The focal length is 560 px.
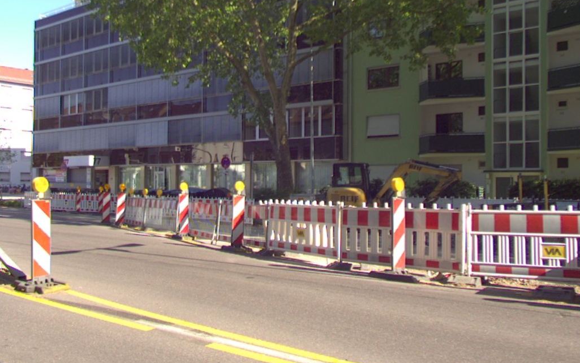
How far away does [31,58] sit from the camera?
52363 mm

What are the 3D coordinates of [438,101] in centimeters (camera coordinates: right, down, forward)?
(779, -411, 3096)

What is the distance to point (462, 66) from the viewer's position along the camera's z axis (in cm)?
3141

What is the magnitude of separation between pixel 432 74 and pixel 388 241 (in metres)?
16.9

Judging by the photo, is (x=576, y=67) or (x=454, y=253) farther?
(x=576, y=67)

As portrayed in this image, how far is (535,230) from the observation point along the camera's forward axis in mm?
8069

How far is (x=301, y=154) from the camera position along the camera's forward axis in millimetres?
35205

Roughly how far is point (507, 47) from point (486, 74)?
5.07ft

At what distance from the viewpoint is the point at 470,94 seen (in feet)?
98.1

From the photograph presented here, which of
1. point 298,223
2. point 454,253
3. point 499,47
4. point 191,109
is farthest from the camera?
point 191,109

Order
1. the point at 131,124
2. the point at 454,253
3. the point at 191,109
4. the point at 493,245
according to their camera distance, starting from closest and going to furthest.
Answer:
the point at 454,253 < the point at 493,245 < the point at 191,109 < the point at 131,124

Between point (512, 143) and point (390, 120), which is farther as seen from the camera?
point (390, 120)

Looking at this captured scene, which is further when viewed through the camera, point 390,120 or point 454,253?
point 390,120

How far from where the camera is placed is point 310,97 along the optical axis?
2936 cm

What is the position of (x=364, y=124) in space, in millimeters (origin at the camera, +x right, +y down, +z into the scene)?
(4237, -3193, 33415)

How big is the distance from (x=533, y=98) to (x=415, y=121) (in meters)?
6.08

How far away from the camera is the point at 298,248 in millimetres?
10738

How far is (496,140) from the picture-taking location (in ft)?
98.8

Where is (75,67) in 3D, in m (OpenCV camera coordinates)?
(-19.17, -9.92, 48.54)

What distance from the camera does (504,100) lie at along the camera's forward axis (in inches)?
1160

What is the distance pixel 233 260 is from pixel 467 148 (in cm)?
2206

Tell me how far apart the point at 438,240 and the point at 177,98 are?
28897mm

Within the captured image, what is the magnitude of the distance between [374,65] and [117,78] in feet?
74.8
